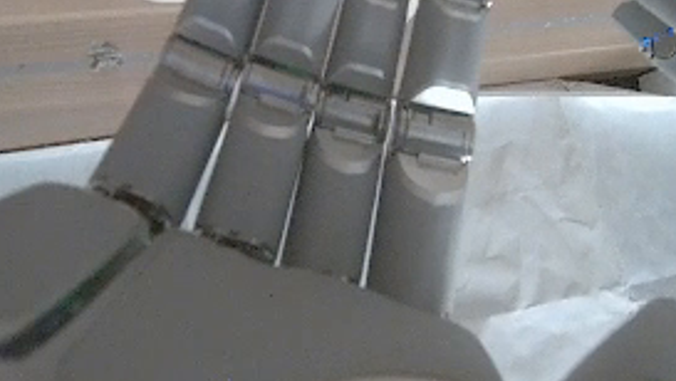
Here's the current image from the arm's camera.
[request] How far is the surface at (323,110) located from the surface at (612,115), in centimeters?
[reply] I get 75.6 centimeters.
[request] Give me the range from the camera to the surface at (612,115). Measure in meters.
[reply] Somewhere near 0.747 meters.
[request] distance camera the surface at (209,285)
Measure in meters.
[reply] Around 0.075 meters.
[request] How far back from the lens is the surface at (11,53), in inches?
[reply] Roughly 12.8 inches.
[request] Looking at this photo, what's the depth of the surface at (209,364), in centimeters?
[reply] Looks like 6.7 centimeters.
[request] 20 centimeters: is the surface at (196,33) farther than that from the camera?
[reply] no
